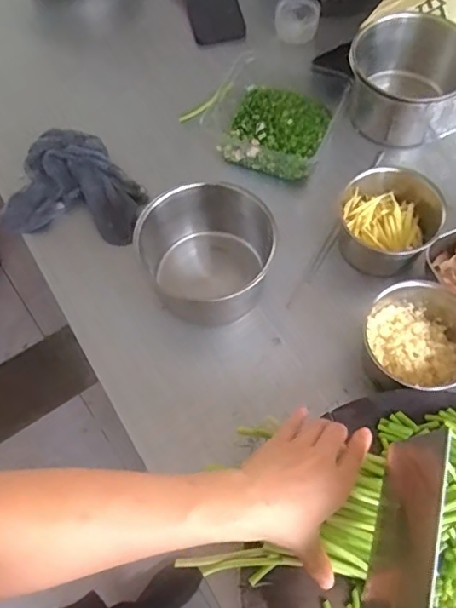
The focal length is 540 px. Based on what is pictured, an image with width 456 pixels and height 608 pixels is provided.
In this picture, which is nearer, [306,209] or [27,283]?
[306,209]

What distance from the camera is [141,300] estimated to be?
0.658 metres

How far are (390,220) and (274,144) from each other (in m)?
0.193

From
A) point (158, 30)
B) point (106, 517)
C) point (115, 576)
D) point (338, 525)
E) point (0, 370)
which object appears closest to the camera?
point (106, 517)

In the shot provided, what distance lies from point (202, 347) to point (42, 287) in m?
1.012

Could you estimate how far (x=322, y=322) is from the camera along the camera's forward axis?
0.633m

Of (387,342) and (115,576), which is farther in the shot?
(115,576)

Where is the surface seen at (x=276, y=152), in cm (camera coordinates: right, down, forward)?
(6.4, -20.0, 73.5)

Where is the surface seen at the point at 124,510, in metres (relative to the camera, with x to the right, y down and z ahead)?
(-0.064, 0.127, 0.321)

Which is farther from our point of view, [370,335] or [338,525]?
[370,335]

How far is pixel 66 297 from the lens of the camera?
67.0 cm

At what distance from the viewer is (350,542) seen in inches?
16.58

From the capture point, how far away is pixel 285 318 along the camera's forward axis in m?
0.638

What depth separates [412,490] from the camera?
43.9 centimetres

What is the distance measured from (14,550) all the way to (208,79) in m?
0.772

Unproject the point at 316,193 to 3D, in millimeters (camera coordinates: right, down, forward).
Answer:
(117, -144, 725)

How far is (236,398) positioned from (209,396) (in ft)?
0.104

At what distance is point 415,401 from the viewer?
515 millimetres

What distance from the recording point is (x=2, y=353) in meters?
1.499

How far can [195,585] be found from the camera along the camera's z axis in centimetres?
119.2

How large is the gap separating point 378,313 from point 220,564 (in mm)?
308

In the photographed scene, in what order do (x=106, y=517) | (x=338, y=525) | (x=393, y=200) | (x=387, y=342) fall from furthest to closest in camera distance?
(x=393, y=200), (x=387, y=342), (x=338, y=525), (x=106, y=517)

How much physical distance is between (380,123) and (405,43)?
113mm
